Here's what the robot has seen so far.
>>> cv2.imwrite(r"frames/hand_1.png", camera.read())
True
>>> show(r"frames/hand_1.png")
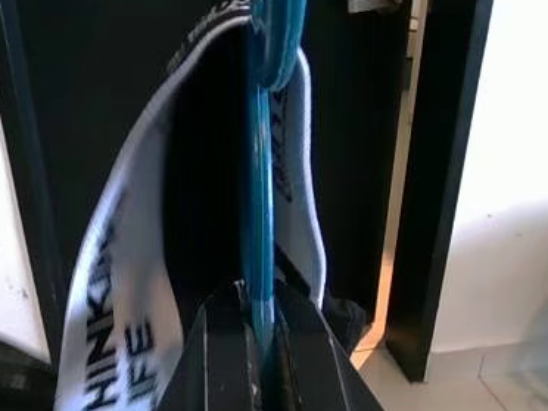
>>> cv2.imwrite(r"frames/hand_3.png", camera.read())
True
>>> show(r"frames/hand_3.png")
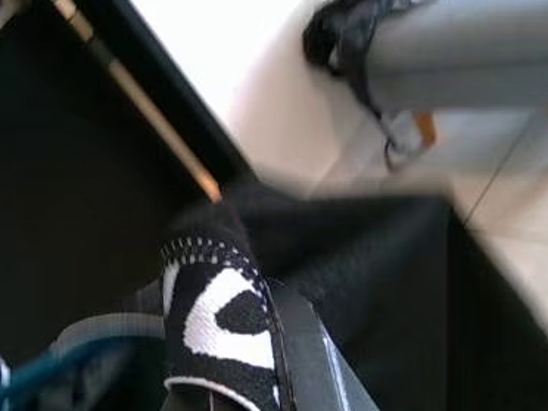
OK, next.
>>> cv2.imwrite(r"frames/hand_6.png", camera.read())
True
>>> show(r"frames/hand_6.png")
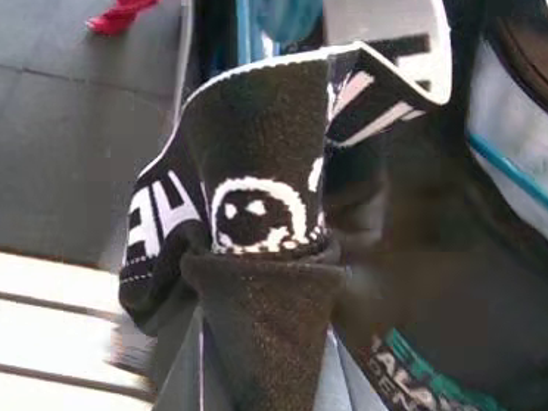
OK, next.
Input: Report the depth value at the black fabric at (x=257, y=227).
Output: roughly 0.075 metres
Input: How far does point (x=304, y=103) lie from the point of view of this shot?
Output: roughly 0.074 metres
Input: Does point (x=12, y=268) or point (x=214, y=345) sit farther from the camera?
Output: point (x=12, y=268)
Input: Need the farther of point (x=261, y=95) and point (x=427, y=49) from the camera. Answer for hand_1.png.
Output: point (x=427, y=49)
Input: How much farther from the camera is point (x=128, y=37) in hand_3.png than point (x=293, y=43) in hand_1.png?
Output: 0.993 metres
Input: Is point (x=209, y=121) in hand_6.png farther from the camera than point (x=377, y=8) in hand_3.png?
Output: no
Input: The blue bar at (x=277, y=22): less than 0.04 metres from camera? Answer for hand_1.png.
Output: no
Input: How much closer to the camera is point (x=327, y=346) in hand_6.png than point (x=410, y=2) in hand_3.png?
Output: 1.068 metres
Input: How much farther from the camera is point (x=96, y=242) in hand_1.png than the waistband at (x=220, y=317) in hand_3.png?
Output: 0.024 metres
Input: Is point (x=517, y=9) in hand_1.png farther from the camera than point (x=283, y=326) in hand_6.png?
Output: yes
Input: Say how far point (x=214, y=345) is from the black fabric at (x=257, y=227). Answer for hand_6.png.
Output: roughly 0.018 metres
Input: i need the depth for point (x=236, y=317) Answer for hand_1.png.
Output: roughly 0.084 metres
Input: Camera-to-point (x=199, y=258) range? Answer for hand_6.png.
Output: roughly 0.078 metres
